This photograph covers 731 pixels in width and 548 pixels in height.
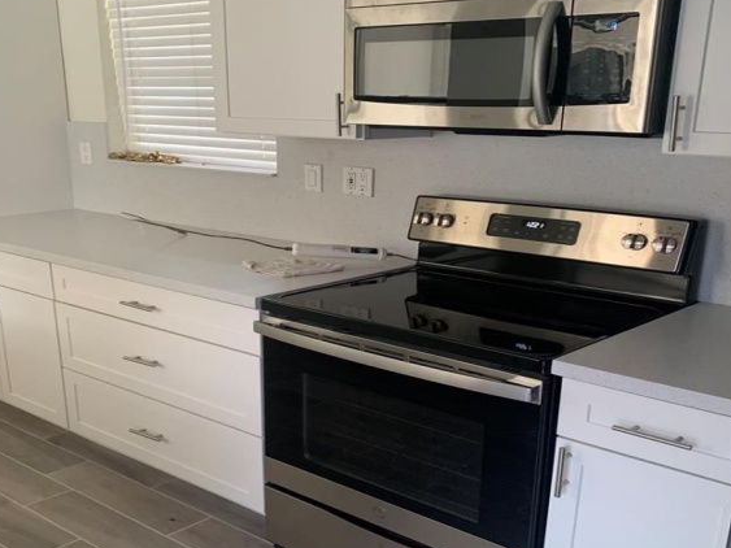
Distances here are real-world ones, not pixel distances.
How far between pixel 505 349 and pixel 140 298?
53.3 inches

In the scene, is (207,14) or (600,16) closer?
(600,16)

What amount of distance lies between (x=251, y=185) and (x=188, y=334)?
866mm

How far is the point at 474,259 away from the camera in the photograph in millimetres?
2271

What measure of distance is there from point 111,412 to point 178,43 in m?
1.61

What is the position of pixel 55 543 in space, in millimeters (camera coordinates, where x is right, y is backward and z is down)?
(-996, -2291, 865)

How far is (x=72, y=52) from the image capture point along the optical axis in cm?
356

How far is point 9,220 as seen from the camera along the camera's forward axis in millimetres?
3412

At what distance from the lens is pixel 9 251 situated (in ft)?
9.42

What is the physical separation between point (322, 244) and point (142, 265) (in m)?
0.64

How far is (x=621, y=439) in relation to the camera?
1.50 meters

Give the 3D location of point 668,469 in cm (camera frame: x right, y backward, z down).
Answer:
(61, -146, 39)

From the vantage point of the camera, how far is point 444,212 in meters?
2.31

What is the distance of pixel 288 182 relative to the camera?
2840 mm

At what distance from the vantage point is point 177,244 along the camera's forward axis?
2.86 m

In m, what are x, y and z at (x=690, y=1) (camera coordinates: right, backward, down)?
(0.70, -1.58, -0.59)

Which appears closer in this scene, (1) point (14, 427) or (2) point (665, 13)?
(2) point (665, 13)

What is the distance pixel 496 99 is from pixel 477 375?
704mm

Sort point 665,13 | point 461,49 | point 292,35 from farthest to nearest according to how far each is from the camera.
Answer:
point 292,35 → point 461,49 → point 665,13

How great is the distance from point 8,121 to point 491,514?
299 cm

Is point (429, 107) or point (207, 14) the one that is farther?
point (207, 14)

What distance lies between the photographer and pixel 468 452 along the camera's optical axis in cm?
170

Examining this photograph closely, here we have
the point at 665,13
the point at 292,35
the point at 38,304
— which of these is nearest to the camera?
the point at 665,13
